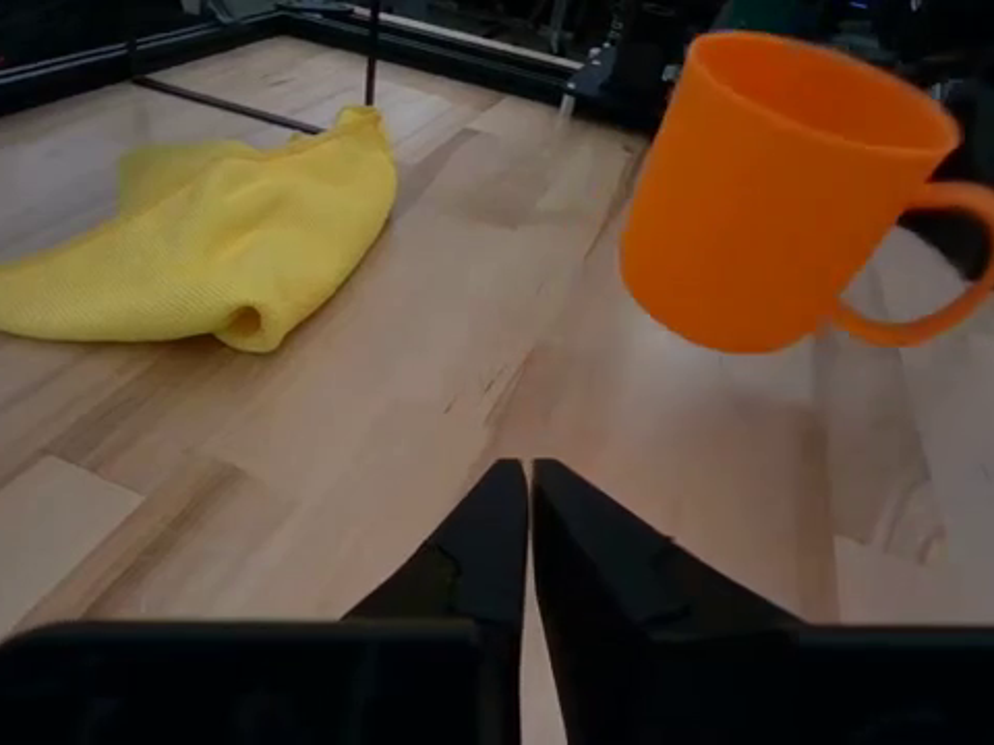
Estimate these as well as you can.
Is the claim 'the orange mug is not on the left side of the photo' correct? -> yes
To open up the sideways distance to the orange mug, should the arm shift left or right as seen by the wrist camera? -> left
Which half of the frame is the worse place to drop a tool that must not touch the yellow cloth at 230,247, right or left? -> left
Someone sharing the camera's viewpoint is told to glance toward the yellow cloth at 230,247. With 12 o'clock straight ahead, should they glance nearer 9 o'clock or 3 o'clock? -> 9 o'clock
